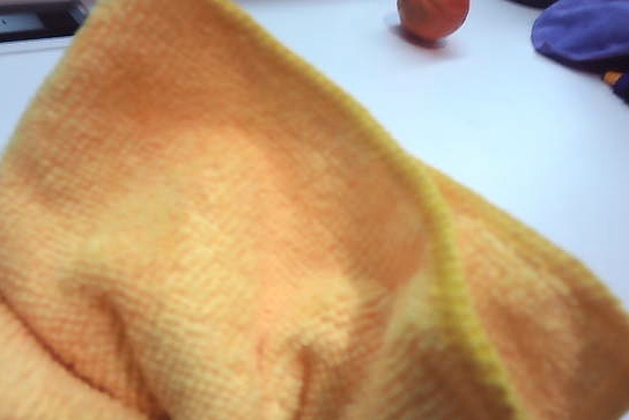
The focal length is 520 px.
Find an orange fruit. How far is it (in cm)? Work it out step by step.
Location: (433, 2)
Edge pixels: (397, 6), (468, 6)
Span in the image = 468 − 397 = 71 px
True span ≈ 7.8 cm
Distance from the camera = focal length × true span / span in the image = 520 × 7.8 / 71 = 57.1 cm
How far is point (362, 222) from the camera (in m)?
0.106
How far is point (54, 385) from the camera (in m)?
0.095
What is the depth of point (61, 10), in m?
0.470
